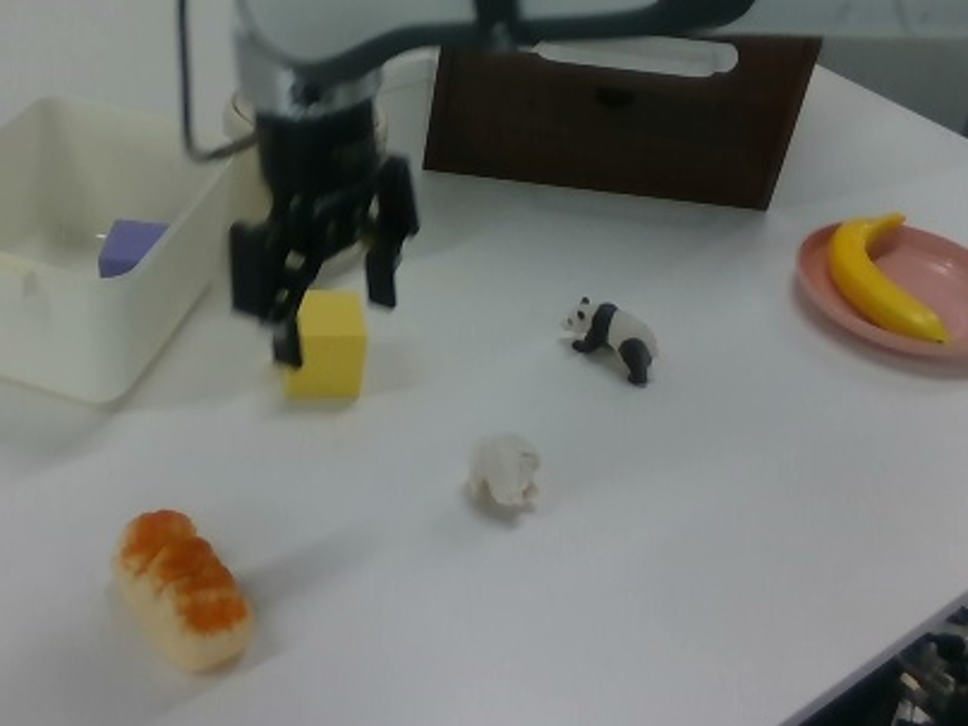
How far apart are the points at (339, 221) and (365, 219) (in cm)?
2.5
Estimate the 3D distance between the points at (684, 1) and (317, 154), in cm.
29.2
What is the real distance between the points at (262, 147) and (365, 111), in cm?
6.6
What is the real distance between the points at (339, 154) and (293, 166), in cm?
2.8
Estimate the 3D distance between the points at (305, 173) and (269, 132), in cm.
3.3
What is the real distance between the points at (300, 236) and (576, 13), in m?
0.294
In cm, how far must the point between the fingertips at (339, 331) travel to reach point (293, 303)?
6.9
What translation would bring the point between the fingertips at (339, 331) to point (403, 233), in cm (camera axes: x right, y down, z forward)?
4.3, -6.4, 1.3
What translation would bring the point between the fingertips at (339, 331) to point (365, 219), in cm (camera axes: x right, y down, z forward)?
1.6, -7.3, -3.8
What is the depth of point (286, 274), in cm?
90.3
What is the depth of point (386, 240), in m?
0.952
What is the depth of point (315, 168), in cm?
86.7
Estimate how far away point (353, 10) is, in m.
0.687
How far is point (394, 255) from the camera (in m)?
0.961
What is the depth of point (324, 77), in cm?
72.9
